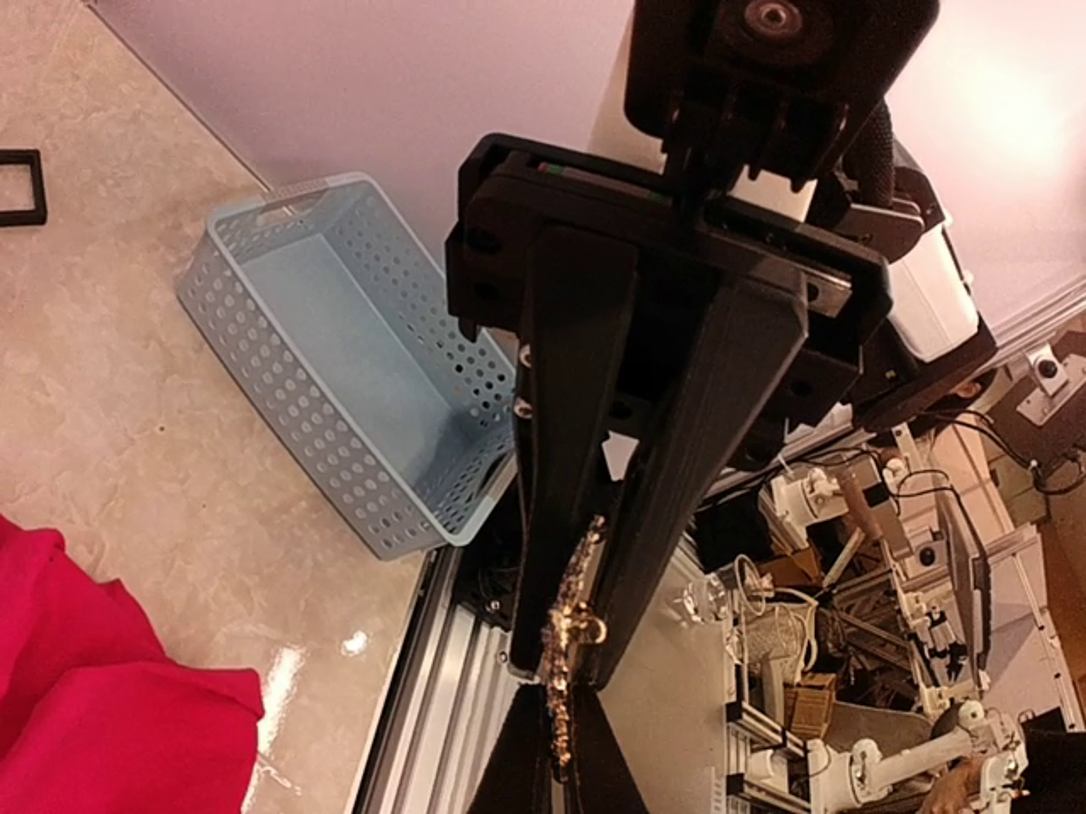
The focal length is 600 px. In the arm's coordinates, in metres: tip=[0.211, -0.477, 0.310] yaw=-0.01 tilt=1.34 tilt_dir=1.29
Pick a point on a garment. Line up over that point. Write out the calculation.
Garment: pixel (111, 728)
Where the gripper would land: (164, 751)
Offset right in the picture ~ -0.030 m
Offset up in the picture ~ -0.001 m
Picture right, in the arm's axes = (cos(yaw), sin(yaw)) = (cos(-0.01), sin(-0.01)) = (1.000, -0.010)
Picture up, in the arm's axes = (-sin(yaw), cos(yaw)) = (0.010, 1.000)
Move = offset right * picture right + offset up * picture up = -0.030 * (1.000, -0.010) + (-0.001) * (0.010, 1.000) = (-0.030, -0.001) m
New position = tip + move = (0.211, -0.477) + (-0.030, -0.001) = (0.181, -0.478) m
Distance to move = sqrt((-0.030)**2 + (-0.001)**2) = 0.030 m
Lined up before moving (within 0.02 m)? 0.030 >= 0.02, so no
